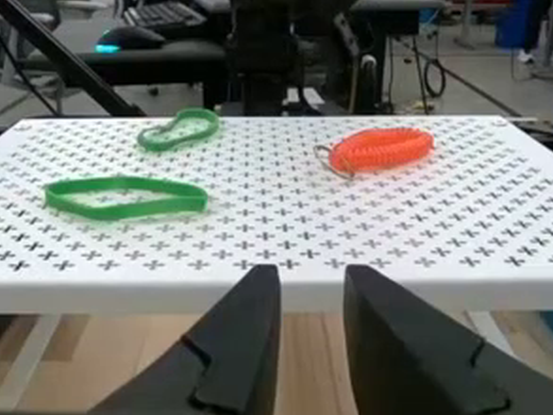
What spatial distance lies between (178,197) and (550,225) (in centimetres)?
15.4

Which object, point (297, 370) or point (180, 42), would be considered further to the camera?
point (180, 42)

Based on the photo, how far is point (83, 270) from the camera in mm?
212

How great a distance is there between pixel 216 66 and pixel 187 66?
0.176 feet

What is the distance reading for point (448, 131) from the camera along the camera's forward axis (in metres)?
0.375

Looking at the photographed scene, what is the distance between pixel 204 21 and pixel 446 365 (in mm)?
1184

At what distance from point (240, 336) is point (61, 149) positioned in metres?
0.282

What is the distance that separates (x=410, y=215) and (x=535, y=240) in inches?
1.92

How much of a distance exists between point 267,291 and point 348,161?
22.0 cm

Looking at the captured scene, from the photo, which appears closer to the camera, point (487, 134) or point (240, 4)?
point (487, 134)

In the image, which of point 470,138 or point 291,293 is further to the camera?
point 470,138

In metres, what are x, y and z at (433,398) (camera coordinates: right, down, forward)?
(0.017, 0.021, 0.068)

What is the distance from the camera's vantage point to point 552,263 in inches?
8.86

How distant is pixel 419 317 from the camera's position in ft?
0.271

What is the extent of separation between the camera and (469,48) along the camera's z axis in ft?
17.149

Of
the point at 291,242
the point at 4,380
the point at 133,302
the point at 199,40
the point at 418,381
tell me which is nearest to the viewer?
the point at 418,381

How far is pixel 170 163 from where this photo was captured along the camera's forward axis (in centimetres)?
31.5

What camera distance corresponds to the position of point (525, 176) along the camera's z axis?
306 millimetres

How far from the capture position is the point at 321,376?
0.375m

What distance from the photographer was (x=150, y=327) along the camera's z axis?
1.366 ft

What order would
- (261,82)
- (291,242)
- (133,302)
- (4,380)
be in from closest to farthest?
1. (133,302)
2. (291,242)
3. (4,380)
4. (261,82)

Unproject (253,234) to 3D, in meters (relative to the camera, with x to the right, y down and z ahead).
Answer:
(-0.009, 0.011, 0.242)

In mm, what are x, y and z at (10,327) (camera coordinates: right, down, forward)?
(-181, 81, 411)
